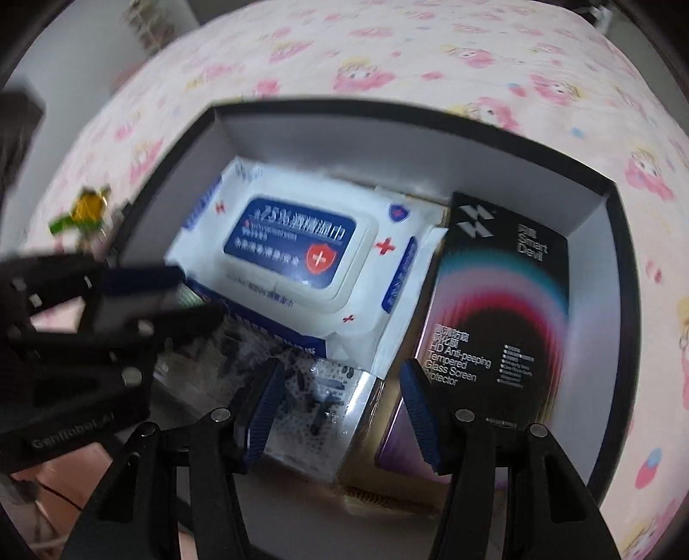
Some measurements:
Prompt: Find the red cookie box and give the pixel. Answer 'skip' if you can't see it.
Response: skip

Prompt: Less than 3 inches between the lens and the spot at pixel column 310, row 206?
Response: No

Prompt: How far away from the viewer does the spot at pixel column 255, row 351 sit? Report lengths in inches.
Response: ~6.0 inches

